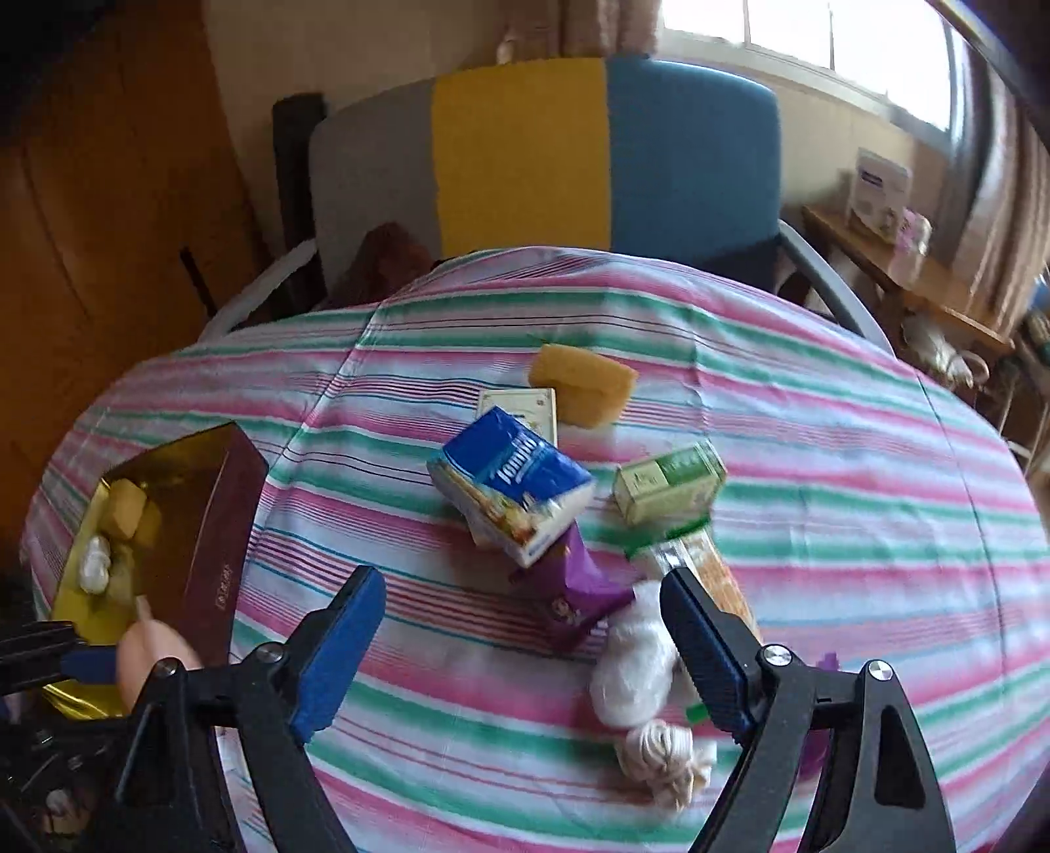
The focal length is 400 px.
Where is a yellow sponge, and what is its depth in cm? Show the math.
Position in the image: (583, 384)
Endpoints: (529, 371), (626, 405)
Apparent size = sqrt((626 - 529)^2 + (405 - 371)^2) = 103 px
Physical size ≈ 6.8 cm
Distance from the camera = focal length * physical size / apparent size = 400 * 6.8 / 103 = 26.4 cm
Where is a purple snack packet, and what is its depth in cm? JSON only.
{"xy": [571, 601], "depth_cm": 18.3}
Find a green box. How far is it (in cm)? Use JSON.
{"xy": [669, 482], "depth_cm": 21.4}
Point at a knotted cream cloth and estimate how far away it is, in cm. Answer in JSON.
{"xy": [659, 754], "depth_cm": 12.7}
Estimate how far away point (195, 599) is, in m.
0.18
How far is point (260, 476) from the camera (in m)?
0.29
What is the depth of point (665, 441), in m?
0.27
